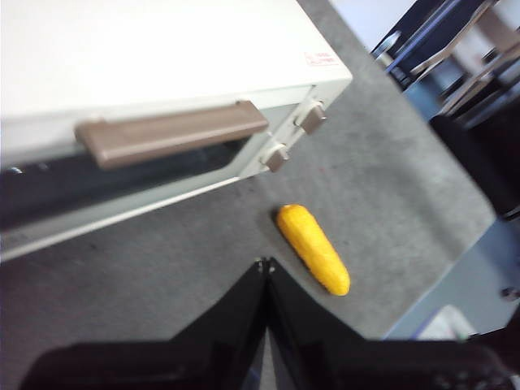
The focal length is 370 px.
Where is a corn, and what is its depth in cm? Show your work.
Position in the image: (313, 249)
Opposite edges: (283, 205), (347, 293)
Span in pixels = √((347 − 283)² + (293 − 205)²) = 109 px
Real span ≈ 14.2 cm
Distance from the camera = focal length × real span / span in pixels = 370 × 14.2 / 109 = 48.2 cm
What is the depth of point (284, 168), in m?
0.573
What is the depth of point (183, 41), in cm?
26.6
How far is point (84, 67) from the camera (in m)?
0.209
